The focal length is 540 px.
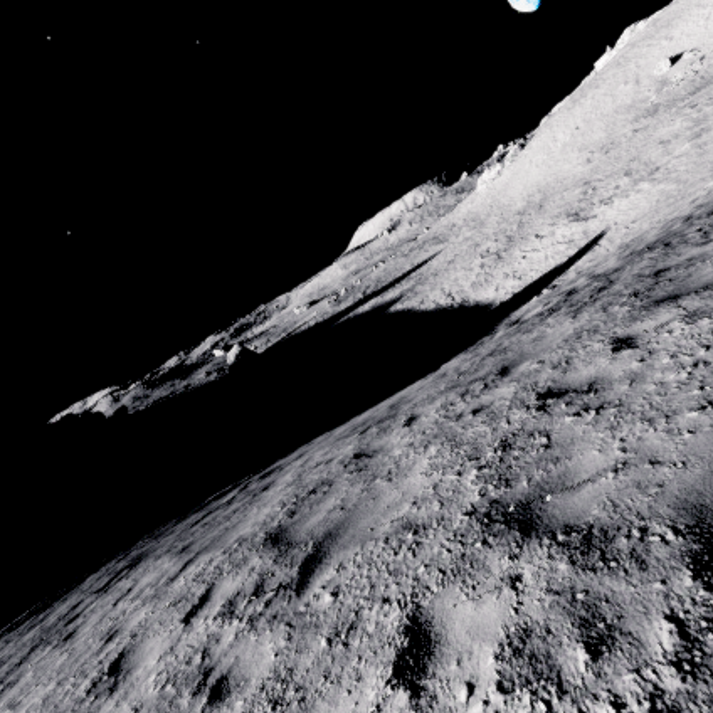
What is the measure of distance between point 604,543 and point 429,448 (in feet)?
12.5

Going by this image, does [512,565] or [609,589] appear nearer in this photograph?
[609,589]

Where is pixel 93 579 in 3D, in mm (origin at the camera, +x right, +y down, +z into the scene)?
(-6435, 5474, 14540)

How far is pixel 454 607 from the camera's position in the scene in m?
3.41

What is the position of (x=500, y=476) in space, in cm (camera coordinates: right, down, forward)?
(130, 106, 478)

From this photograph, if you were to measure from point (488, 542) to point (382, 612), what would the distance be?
0.93 metres

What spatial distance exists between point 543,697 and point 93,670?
20.9 feet

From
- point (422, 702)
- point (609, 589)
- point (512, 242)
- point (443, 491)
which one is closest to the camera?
point (609, 589)

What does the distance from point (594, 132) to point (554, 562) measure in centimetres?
7045

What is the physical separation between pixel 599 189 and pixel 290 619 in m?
45.5

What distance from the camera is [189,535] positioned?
12.1 meters

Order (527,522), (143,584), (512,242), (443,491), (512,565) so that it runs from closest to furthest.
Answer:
(512,565), (527,522), (443,491), (143,584), (512,242)

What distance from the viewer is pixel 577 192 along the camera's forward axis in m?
46.3

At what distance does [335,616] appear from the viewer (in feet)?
14.6

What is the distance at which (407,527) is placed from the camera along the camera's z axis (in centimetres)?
502

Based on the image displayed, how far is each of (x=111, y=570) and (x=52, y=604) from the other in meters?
2.16

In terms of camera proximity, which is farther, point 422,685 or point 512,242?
point 512,242

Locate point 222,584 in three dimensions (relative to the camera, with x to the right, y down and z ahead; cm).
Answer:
(-157, 272, 690)

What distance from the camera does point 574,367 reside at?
6192 mm

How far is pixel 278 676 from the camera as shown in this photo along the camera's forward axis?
4205 mm

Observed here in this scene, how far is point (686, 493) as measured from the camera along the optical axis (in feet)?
9.97

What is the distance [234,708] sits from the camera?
4.20 metres

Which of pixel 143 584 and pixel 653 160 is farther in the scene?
pixel 653 160
